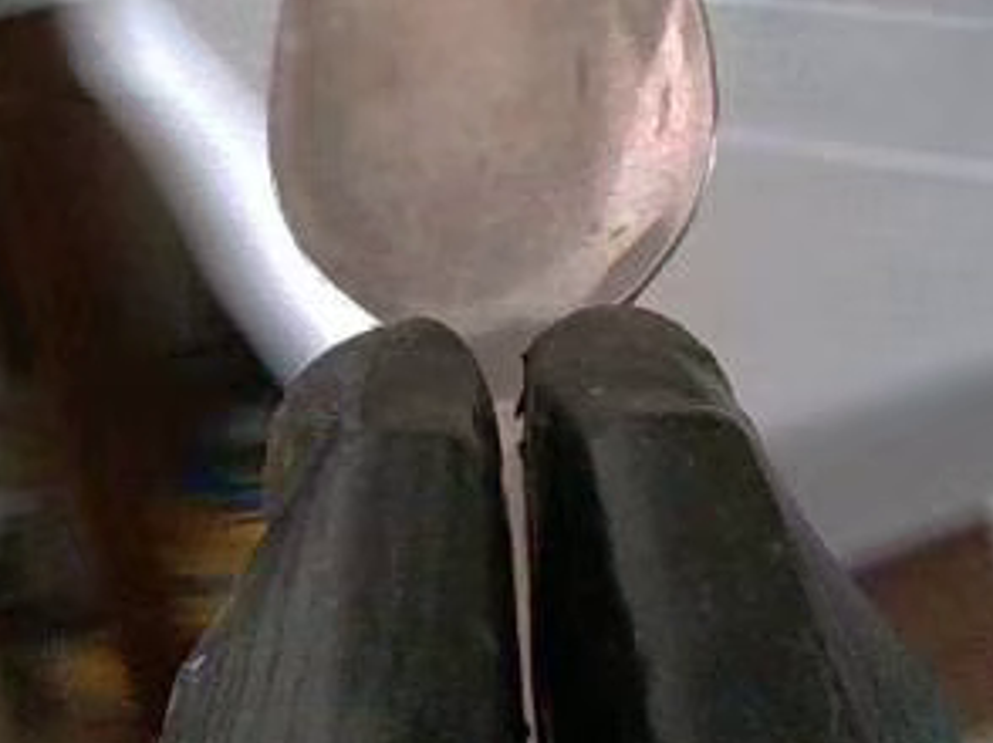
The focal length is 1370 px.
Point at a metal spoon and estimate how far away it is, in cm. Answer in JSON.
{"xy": [494, 35], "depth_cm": 12.8}
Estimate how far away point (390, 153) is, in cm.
13.1
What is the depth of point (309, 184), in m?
0.134
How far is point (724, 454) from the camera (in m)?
0.074
